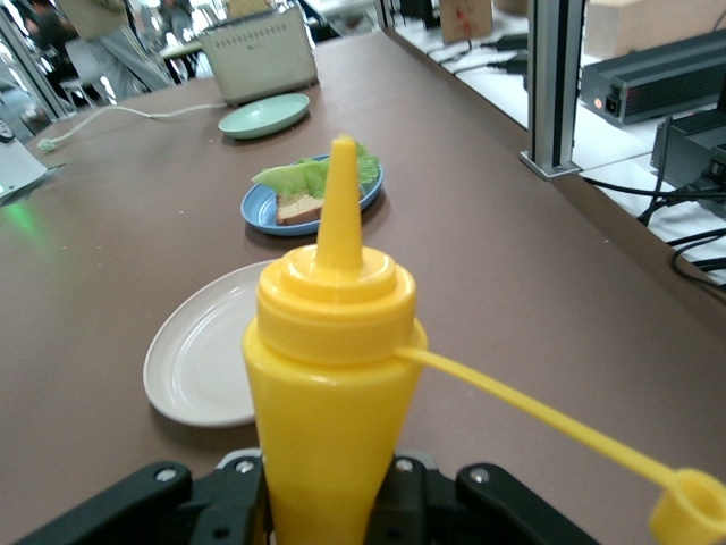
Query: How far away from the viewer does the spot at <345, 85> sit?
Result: 104.4 cm
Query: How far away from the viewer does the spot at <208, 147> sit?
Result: 91.2 cm
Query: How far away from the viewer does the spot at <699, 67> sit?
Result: 56.0 cm
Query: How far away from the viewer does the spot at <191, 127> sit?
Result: 105.9 cm
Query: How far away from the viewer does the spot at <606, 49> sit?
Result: 81.4 cm
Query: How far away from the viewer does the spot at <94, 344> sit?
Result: 46.9 cm
